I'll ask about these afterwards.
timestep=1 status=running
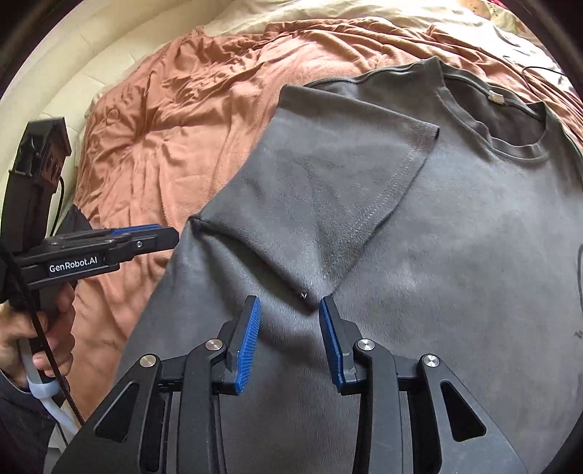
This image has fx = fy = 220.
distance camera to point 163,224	22.6 cm
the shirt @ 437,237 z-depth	13.0 cm
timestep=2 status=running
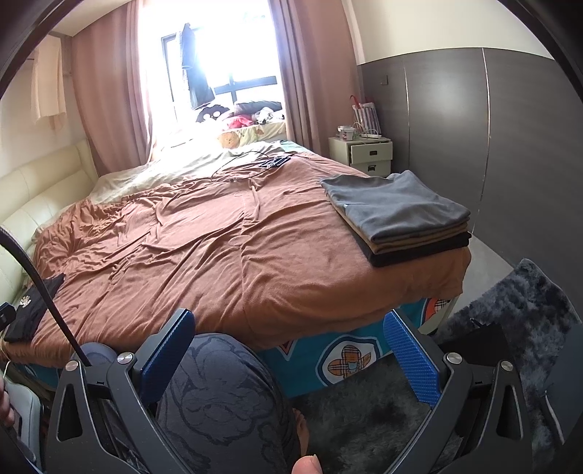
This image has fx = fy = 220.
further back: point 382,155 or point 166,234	point 382,155
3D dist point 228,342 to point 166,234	48.4 cm
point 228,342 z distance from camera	32.6 cm
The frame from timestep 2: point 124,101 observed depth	113.4 cm
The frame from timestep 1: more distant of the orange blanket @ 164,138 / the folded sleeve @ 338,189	the orange blanket
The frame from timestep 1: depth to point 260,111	26.2 cm
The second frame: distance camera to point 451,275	48.3 cm
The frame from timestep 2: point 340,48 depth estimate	143.7 cm
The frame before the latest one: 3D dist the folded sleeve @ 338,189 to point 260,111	17.7 cm
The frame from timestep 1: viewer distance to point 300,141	20.6 cm
